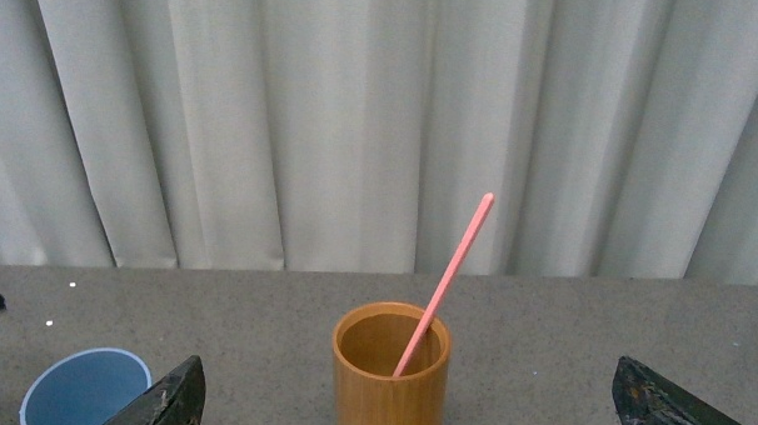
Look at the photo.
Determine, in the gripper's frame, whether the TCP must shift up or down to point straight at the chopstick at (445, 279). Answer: down
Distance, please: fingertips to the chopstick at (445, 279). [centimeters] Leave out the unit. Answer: 25
